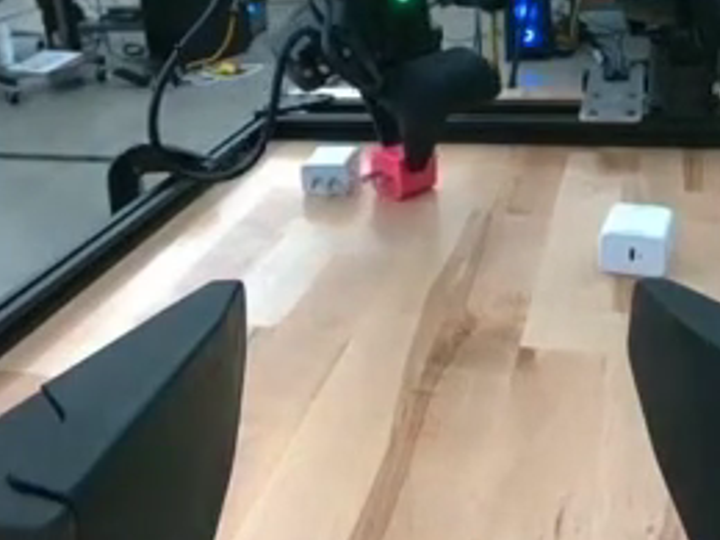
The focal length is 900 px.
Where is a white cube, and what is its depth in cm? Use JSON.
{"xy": [641, 225], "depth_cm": 52.2}
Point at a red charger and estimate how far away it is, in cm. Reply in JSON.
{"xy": [400, 184], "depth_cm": 67.0}
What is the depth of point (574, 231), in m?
0.590
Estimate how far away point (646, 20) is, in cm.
70.6
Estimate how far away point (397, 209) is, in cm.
65.1
